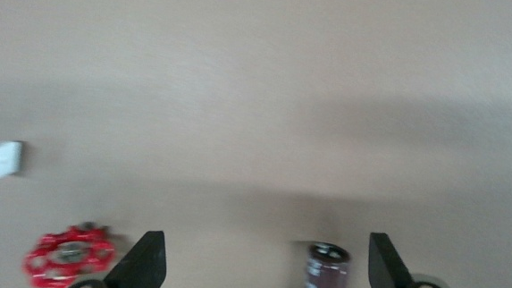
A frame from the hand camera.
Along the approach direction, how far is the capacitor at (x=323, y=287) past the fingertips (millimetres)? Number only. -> 61
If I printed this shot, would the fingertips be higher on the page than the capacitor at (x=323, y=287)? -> yes
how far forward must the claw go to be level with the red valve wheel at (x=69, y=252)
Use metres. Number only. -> 0.065
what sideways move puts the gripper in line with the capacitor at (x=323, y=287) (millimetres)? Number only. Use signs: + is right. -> 34
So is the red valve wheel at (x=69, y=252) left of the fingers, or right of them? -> left
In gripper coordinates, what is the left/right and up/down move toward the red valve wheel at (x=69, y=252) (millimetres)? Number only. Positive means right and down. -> [-138, 33]
